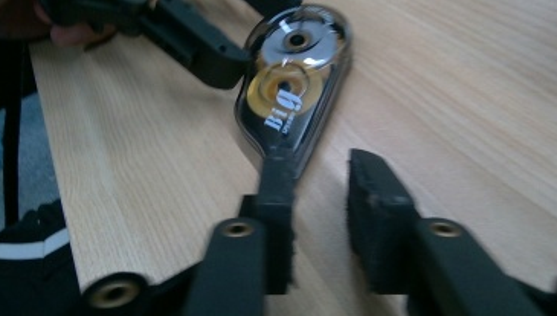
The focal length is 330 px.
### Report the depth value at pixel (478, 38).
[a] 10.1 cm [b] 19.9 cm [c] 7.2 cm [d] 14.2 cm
[d] 14.2 cm

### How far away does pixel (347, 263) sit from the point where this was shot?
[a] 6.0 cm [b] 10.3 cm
[b] 10.3 cm

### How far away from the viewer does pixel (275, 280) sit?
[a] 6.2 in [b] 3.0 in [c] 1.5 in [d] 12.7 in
[b] 3.0 in

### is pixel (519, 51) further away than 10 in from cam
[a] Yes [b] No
[b] No

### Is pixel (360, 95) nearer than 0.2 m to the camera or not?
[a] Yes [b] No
[a] Yes

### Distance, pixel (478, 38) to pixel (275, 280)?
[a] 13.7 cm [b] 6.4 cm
[a] 13.7 cm

